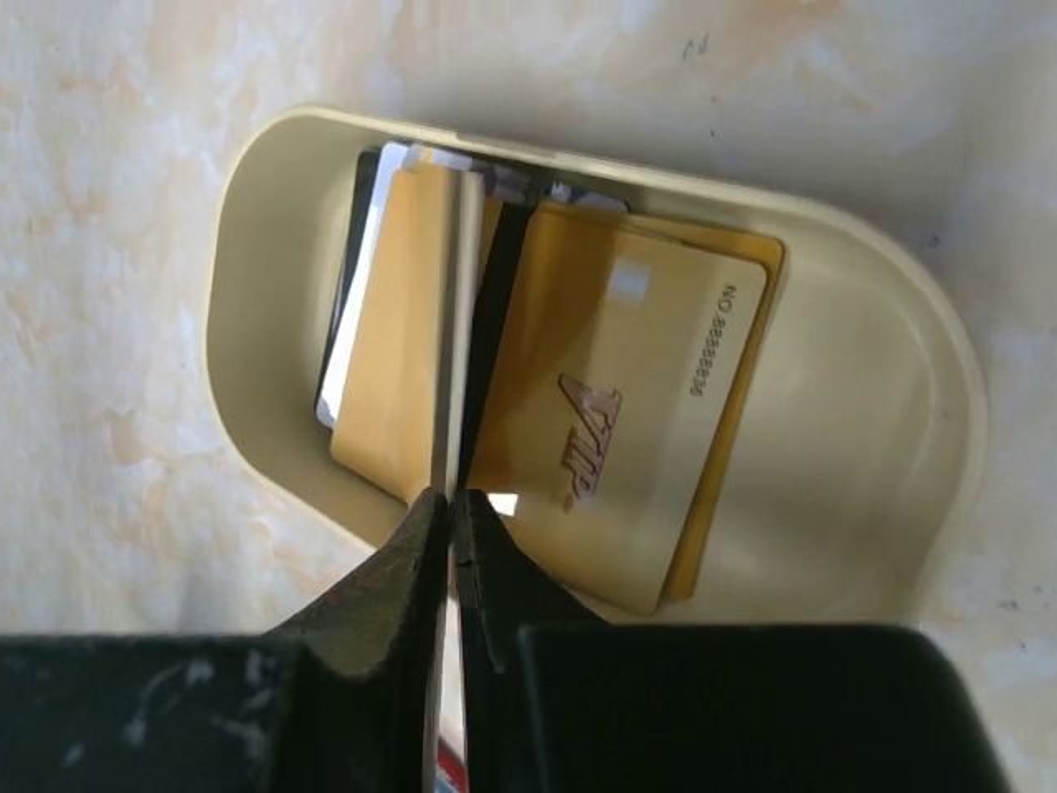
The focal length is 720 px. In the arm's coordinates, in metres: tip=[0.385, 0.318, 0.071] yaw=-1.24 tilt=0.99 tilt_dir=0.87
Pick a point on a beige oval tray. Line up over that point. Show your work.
Beige oval tray: at (253, 281)
Spot straight below the gripper: (538, 478)
Error right in the picture ≈ -0.092 m
Error up in the picture ≈ 0.052 m
Picture right, in the arm's axes = (cos(yaw), sin(yaw)) = (cos(-1.24), sin(-1.24)) = (0.325, -0.946)
Picture up, in the arm's axes = (-sin(yaw), cos(yaw)) = (0.946, 0.325)
Move = error right · picture right + error up · picture up = -0.092 · (0.325, -0.946) + 0.052 · (0.946, 0.325) = (0.019, 0.104) m
Goal = tip + move = (0.385, 0.318) + (0.019, 0.104) = (0.404, 0.422) m
Length of the move = √(0.019² + 0.104²) = 0.106 m
Lined up to begin with (within 0.02 m)? 0.106 ≥ 0.02, so no
